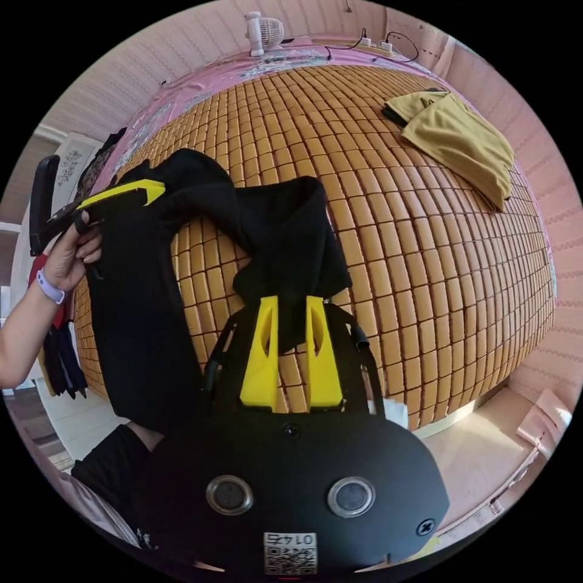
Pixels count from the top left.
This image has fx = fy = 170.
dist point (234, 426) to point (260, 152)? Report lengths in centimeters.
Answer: 31.2 centimeters
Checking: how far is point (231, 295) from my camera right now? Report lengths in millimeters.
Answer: 205 millimeters
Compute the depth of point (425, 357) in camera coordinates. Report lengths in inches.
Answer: 6.3 inches
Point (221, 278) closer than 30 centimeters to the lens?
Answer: yes
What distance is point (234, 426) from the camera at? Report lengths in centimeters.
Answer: 4.4 centimeters
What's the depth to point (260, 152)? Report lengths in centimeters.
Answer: 20.5 centimeters
